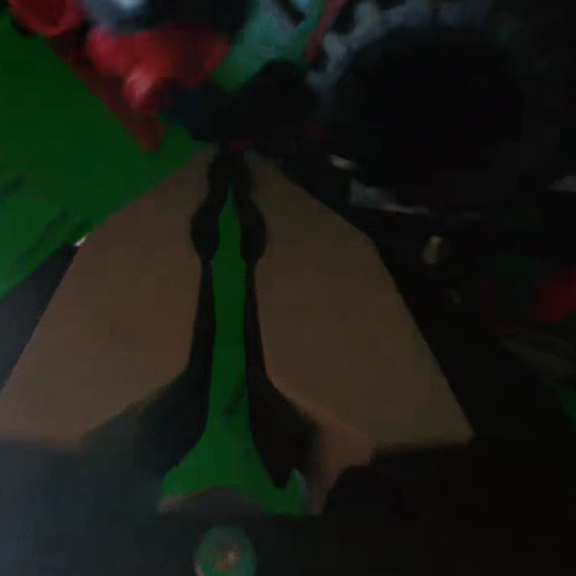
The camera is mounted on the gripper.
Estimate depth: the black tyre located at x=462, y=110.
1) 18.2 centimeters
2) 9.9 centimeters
2) 9.9 centimeters
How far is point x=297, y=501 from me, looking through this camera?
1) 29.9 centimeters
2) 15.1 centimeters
2) 15.1 centimeters
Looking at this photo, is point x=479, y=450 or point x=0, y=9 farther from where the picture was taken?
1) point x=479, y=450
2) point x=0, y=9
2) point x=0, y=9
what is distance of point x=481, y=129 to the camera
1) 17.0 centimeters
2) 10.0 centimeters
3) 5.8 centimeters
2) 10.0 centimeters
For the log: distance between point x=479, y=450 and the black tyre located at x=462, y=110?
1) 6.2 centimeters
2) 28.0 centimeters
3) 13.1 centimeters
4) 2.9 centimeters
1) 6.2 centimeters
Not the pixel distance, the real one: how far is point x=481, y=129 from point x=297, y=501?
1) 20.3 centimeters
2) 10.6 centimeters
2) 10.6 centimeters
